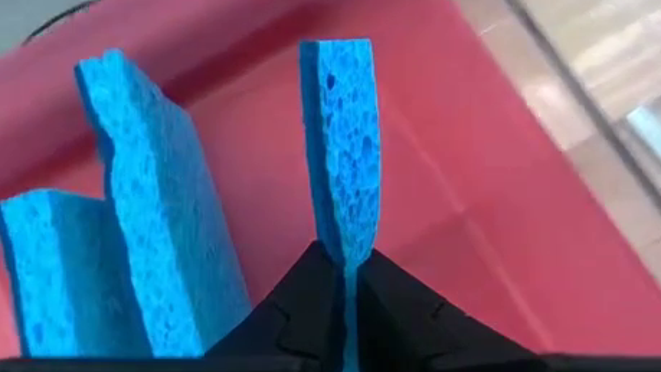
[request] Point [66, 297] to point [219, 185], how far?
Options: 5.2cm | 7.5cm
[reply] 7.5cm
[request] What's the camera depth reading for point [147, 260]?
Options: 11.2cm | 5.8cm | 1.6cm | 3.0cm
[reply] 11.2cm
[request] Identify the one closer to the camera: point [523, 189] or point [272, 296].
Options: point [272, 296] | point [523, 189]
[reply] point [272, 296]
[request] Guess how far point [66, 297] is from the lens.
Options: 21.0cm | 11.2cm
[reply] 11.2cm
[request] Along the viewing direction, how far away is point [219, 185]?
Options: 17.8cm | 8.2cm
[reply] 17.8cm
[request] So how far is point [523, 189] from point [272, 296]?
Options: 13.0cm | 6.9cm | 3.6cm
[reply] 13.0cm
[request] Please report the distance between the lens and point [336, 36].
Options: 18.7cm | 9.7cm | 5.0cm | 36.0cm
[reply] 18.7cm
